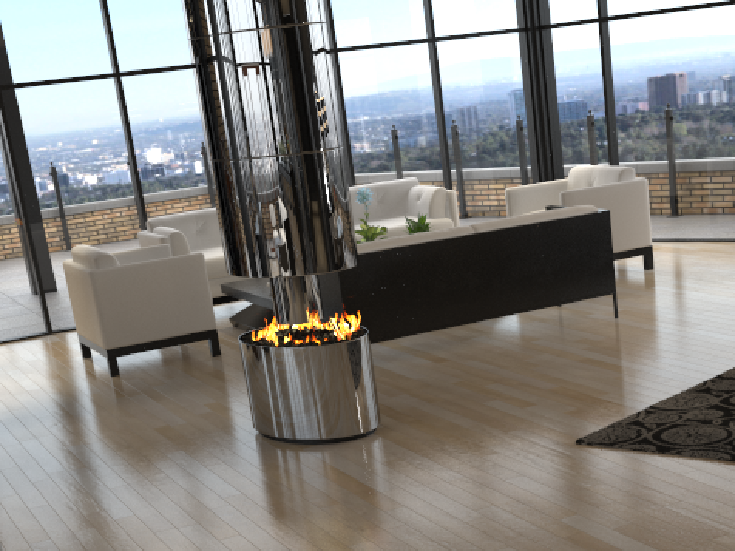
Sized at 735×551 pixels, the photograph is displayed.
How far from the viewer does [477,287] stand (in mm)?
9142

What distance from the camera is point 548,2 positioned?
44.3 feet

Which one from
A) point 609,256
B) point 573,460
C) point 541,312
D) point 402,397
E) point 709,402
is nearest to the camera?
point 573,460

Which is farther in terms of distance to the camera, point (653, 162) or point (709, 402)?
point (653, 162)

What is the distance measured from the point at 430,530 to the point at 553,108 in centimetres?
864

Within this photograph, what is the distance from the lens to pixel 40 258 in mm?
12039

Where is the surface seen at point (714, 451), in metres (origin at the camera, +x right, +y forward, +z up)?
(1.58, 6.11, -0.79)

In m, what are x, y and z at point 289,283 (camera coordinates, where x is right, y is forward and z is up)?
(-0.41, 7.32, -0.05)

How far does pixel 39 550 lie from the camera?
238 inches

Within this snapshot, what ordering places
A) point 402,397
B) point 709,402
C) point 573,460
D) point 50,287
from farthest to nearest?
1. point 50,287
2. point 402,397
3. point 709,402
4. point 573,460

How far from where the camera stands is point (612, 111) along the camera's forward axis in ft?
43.2

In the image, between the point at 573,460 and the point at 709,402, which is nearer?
the point at 573,460

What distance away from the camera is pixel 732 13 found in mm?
12105

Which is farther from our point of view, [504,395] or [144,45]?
[144,45]

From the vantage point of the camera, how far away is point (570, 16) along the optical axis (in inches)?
525

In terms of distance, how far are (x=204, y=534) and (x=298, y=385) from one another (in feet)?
4.60

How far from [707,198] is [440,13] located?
3.02 metres

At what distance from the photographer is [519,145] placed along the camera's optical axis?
13.7 m

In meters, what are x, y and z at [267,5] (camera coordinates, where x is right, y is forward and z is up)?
(-0.46, 6.88, 1.25)

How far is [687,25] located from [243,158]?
6.57 meters

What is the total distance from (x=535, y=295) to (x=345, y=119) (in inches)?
163

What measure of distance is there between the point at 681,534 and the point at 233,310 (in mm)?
7370

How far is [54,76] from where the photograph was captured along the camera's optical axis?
1199 cm
